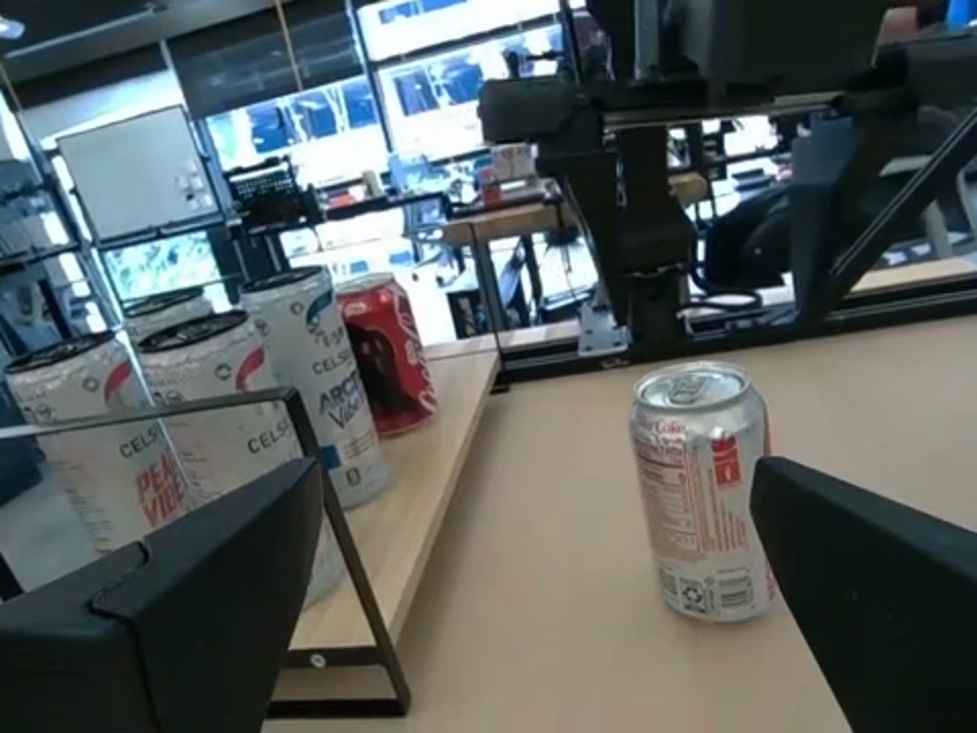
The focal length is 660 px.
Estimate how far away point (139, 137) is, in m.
4.21
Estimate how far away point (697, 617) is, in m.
0.35
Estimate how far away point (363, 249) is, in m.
4.16
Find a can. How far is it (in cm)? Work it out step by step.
Location: (705, 518)
Edge pixels: (694, 361), (714, 621)
Span in pixels = sqrt((714 - 694)^2 + (621 - 361)^2) = 261 px
Real span: about 13.6 cm
Depth = focal length * real span / span in pixels = 660 * 13.6 / 261 = 34.4 cm
